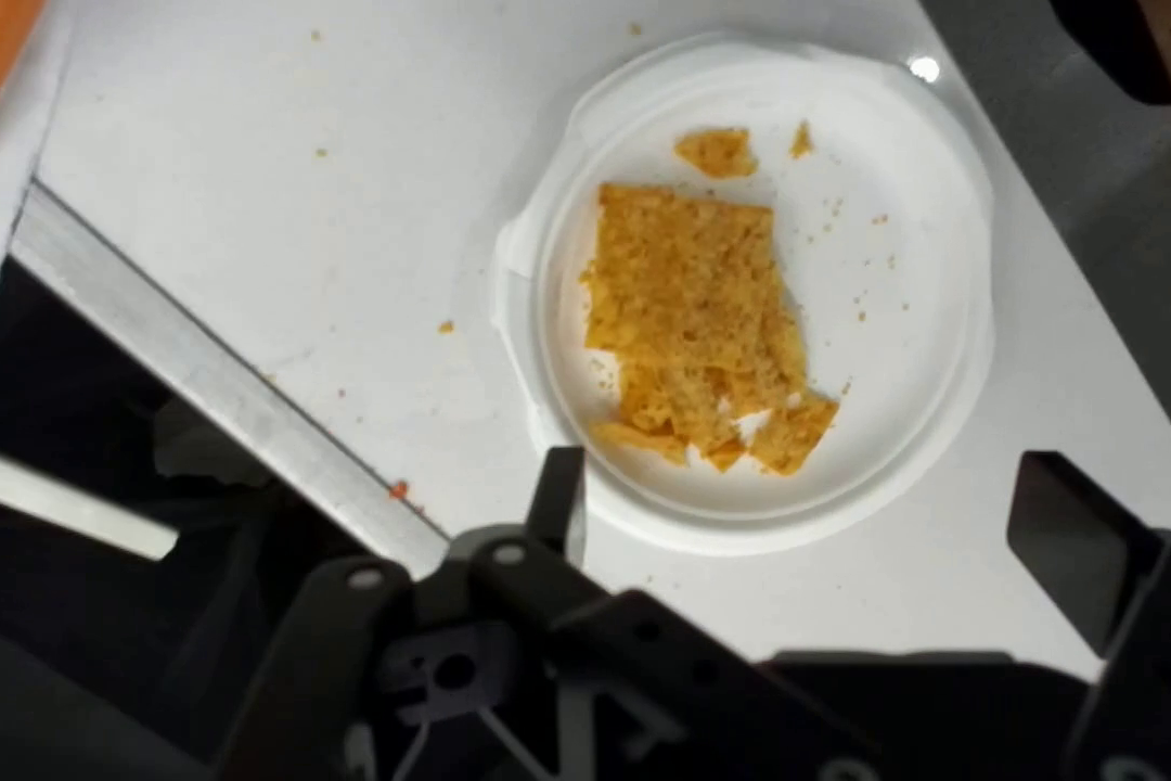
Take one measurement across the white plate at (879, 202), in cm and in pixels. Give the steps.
Real size: about 14.4 cm
Edge pixels: (500, 294), (989, 294)
Apparent size = 989 - 500 = 489 px
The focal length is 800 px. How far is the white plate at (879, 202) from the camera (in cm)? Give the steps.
Depth = focal length * real size / apparent size = 800 * 14.4 / 489 = 23.6 cm
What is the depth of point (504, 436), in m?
0.234
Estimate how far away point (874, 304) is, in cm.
24.4
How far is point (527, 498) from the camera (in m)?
0.241
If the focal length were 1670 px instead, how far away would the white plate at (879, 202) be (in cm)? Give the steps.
Depth = focal length * real size / apparent size = 1670 * 14.4 / 489 = 49.2 cm
